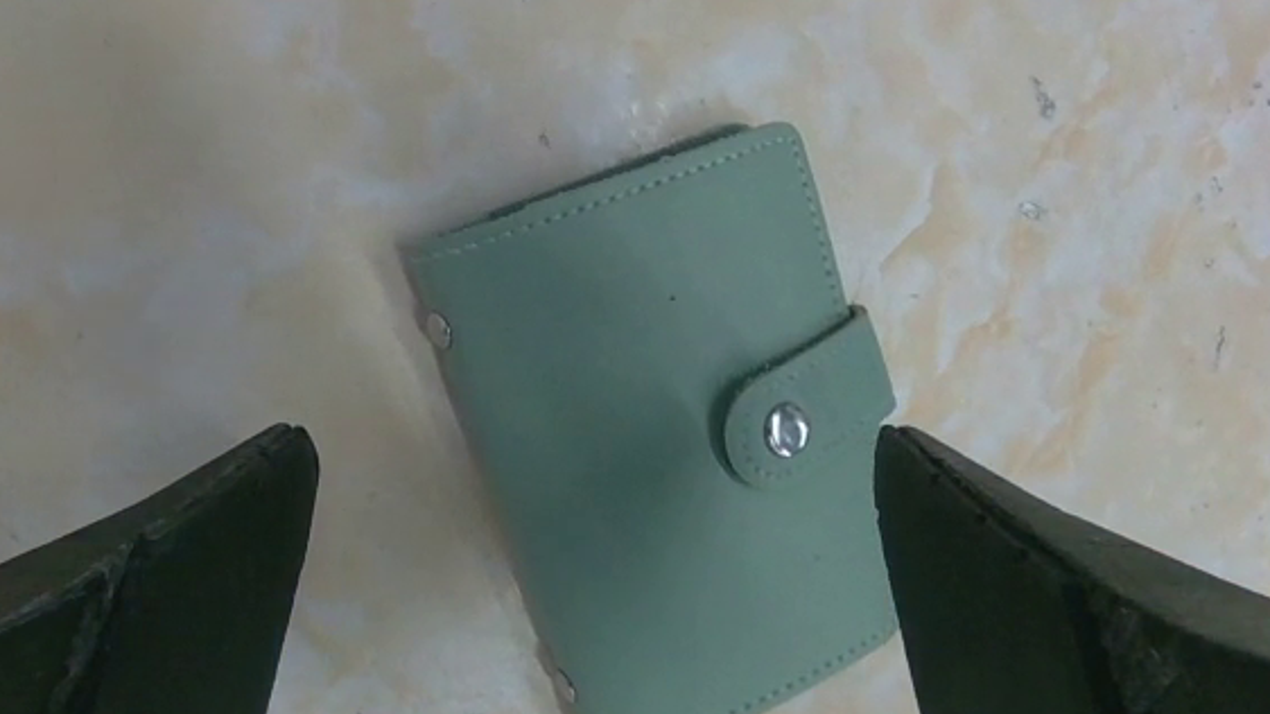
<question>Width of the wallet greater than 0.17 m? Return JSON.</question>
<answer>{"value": false}</answer>
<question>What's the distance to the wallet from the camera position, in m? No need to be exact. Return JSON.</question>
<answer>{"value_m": 0.17}</answer>
